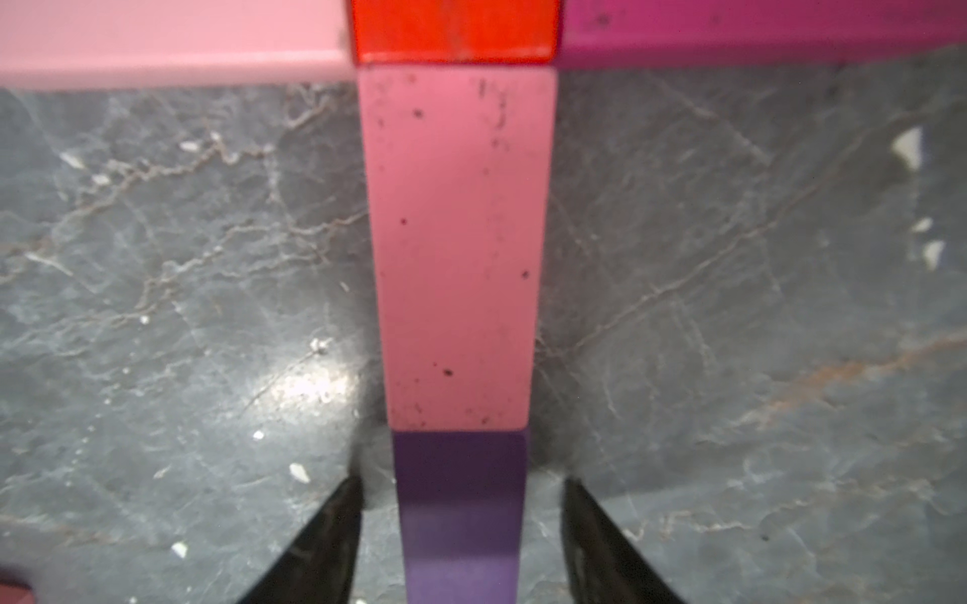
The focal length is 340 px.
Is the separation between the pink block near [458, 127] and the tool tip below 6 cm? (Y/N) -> N
